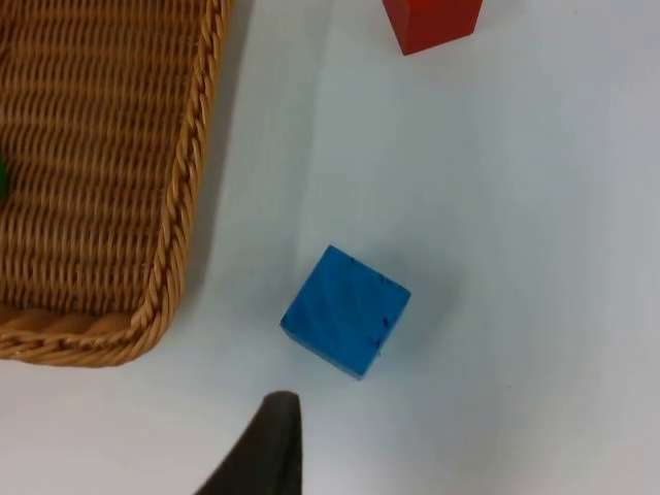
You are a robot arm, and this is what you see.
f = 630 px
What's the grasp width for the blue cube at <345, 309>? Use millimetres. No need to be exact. 49
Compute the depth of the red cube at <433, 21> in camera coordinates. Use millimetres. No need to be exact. 378
